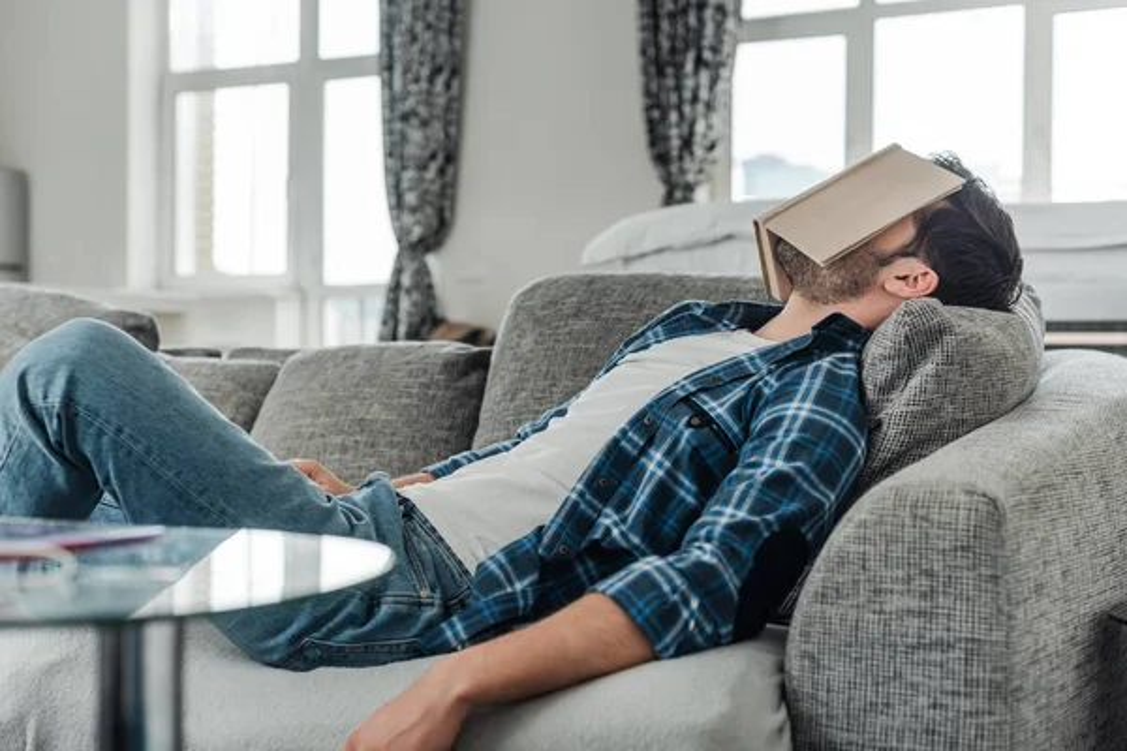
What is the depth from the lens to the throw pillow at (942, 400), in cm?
121.2
